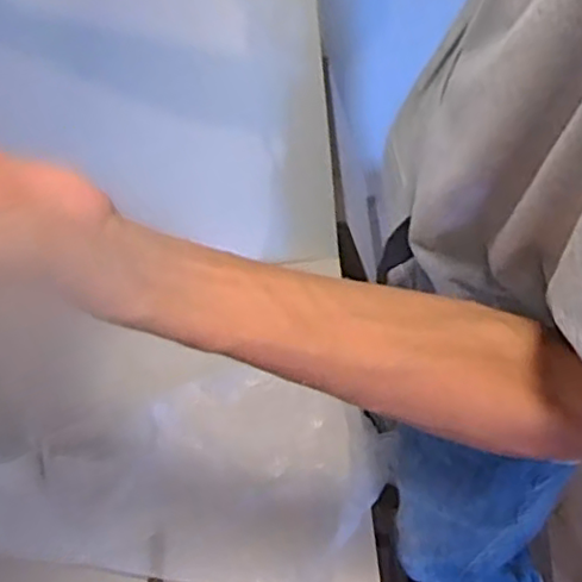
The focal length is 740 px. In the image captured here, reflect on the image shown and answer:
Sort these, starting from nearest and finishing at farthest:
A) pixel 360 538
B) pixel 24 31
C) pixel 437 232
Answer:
pixel 437 232 < pixel 24 31 < pixel 360 538

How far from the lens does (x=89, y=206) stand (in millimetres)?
348

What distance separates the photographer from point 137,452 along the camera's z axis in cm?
82.8

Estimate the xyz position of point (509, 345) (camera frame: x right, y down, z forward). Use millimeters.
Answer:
(111, 28, 366)

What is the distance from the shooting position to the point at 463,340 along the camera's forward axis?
36.4cm

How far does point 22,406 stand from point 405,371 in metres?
0.665

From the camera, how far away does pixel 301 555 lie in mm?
781

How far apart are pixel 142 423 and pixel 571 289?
643mm

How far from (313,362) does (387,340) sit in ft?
0.122

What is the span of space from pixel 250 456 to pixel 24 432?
0.873 feet

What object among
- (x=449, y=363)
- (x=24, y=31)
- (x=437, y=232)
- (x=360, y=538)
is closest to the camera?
(x=449, y=363)

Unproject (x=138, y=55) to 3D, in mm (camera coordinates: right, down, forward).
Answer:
(-125, -195, 678)

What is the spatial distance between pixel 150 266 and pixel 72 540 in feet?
1.819

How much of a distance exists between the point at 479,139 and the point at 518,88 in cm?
4.4

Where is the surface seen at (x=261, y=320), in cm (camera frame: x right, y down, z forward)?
(-1.3, 1.5, 35.3)

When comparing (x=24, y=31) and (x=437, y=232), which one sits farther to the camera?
(x=24, y=31)

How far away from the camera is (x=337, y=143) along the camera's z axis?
0.877 meters

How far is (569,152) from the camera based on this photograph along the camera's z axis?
10.72 inches

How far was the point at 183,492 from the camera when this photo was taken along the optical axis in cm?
82.3

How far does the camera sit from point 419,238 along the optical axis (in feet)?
1.408

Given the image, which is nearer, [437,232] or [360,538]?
[437,232]

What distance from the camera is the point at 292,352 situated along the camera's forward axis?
353 mm
